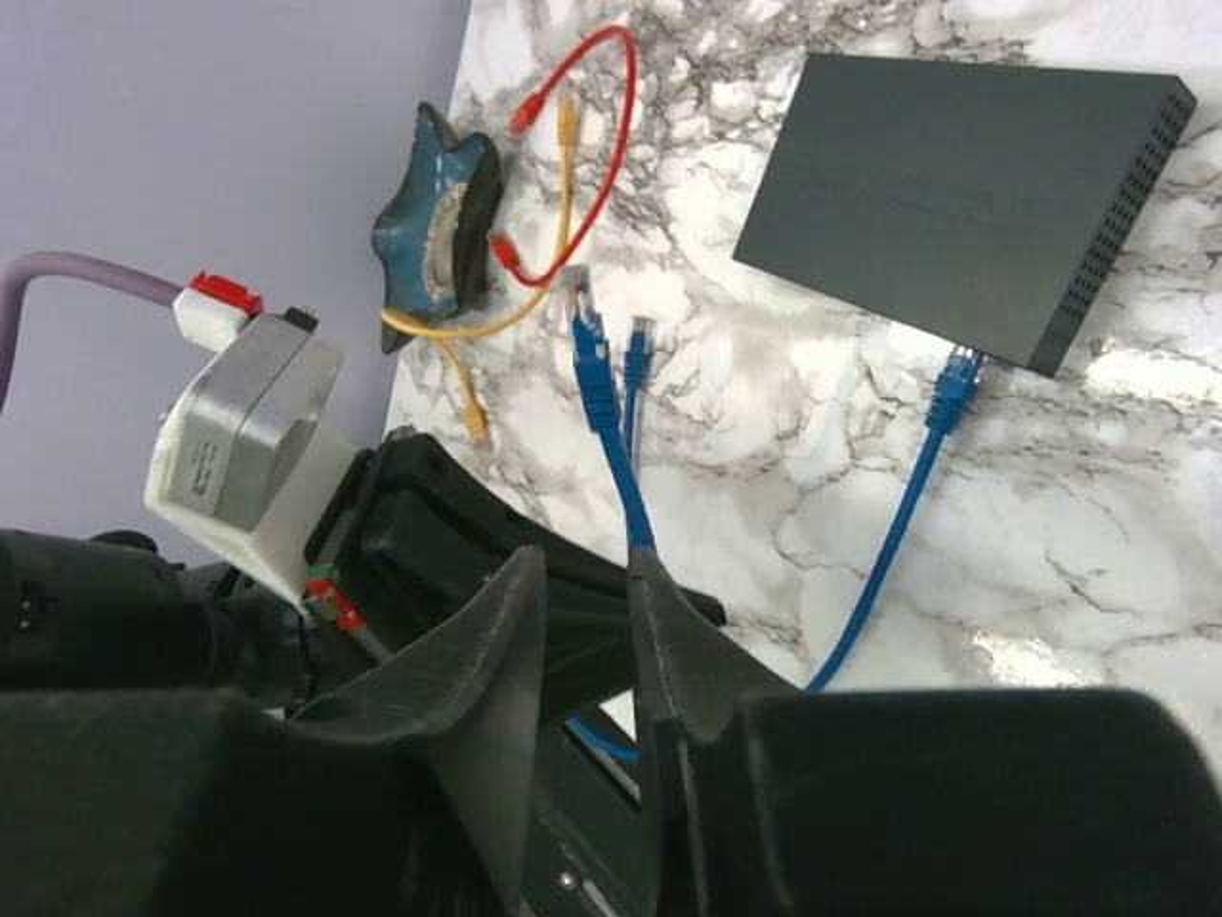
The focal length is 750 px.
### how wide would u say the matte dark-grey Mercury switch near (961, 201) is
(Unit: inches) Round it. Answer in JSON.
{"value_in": 4}

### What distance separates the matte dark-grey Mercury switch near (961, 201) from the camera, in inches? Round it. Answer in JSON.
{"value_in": 11}

